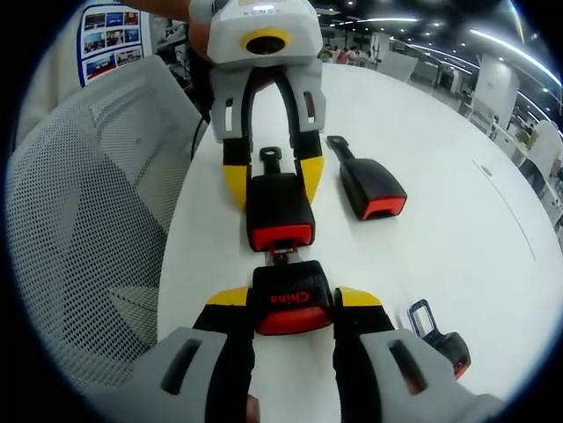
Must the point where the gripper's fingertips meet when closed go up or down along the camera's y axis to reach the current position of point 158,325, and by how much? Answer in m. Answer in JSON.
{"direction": "down", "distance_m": 0.028}

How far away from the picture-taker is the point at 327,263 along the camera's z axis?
5.58 inches

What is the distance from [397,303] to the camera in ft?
0.377

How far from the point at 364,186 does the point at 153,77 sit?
358mm

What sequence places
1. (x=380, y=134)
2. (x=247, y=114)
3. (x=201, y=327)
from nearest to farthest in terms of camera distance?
(x=201, y=327), (x=247, y=114), (x=380, y=134)

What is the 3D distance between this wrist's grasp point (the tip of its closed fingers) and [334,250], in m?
0.051

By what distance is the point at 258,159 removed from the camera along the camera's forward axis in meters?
0.230

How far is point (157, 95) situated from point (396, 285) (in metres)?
0.400

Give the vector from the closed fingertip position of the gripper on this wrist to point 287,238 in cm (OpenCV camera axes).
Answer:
(-0.4, -4.2, 1.1)

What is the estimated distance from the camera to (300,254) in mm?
147

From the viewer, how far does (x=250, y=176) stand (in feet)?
0.524

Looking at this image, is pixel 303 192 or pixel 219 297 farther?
pixel 303 192

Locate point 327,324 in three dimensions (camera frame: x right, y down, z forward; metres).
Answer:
(0.025, 0.070, 0.097)

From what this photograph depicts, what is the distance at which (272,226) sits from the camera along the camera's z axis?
0.130 metres

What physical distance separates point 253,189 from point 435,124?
1.778ft

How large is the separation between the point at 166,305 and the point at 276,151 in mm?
211

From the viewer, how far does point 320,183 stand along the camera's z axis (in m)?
0.201

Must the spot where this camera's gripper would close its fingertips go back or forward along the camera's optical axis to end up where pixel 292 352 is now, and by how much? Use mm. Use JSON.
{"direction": "back", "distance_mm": 29}

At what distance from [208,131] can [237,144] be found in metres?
0.204

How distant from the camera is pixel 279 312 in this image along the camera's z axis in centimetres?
9.6

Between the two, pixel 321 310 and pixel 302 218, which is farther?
pixel 302 218

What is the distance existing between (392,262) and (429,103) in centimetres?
82.3

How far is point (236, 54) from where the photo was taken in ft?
0.285

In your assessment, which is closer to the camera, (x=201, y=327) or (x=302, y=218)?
(x=201, y=327)

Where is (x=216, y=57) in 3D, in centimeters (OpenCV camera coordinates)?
(-4.7, -10.2, 8.6)

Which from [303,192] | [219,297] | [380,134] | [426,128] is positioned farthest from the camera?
[426,128]

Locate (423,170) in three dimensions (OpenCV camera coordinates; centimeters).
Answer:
(21.3, -6.3, 22.9)
